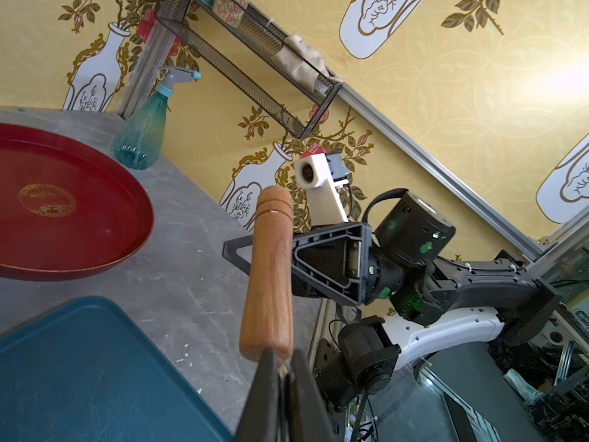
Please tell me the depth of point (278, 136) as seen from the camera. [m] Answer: Somewhere near 0.751 m.
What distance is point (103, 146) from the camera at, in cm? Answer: That's 60.1 cm.
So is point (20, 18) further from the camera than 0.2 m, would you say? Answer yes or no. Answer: yes
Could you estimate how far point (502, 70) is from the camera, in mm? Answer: About 611 mm.
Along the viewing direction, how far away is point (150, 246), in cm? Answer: Maybe 49.6 cm.
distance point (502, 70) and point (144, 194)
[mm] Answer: They're about 767 mm apart.
